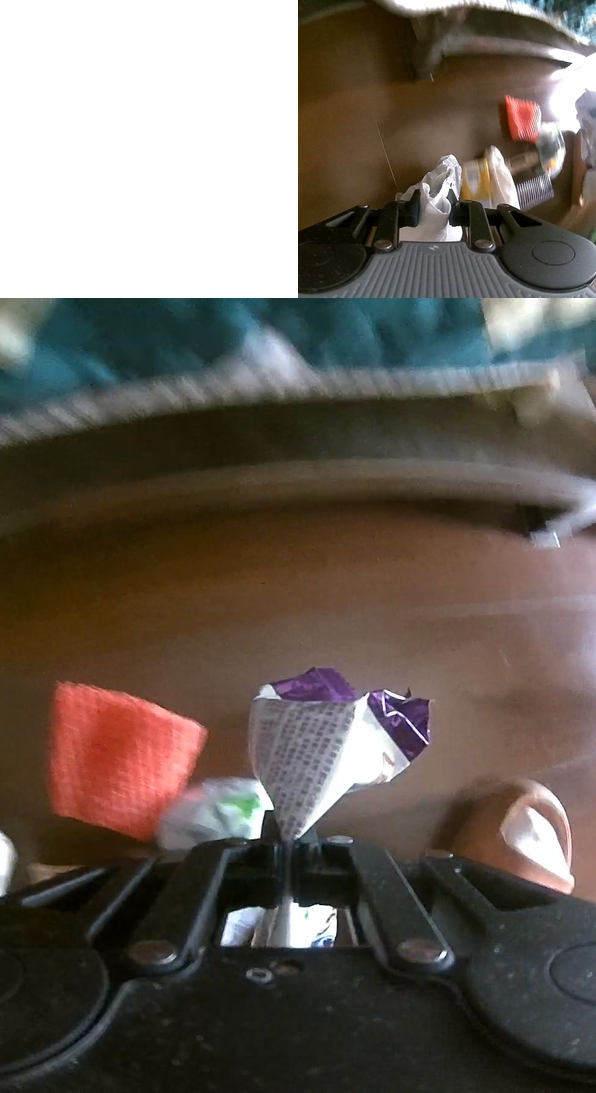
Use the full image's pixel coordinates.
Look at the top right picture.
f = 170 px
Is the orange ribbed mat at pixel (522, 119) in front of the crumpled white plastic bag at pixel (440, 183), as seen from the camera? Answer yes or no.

no

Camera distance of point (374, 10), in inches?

10.8 inches

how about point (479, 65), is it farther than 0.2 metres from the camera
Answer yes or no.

yes

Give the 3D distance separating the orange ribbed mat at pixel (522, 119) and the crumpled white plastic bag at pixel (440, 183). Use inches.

11.2 inches

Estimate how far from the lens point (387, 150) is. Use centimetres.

27.8 centimetres

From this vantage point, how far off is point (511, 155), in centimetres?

35.5 centimetres

